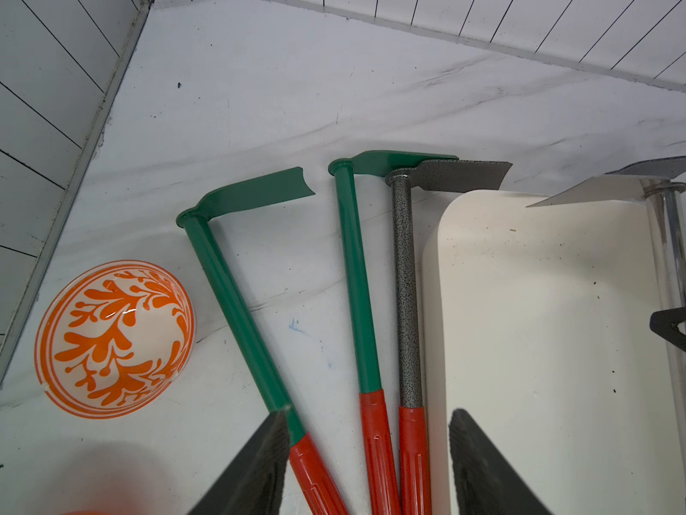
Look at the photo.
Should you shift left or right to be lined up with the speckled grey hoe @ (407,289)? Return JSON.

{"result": "right"}

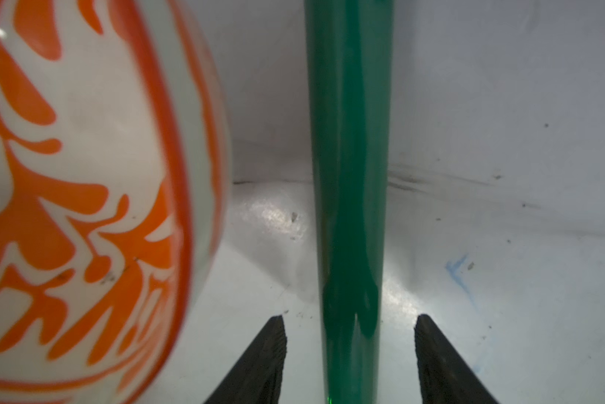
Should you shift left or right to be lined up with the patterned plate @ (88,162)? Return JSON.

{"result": "left"}

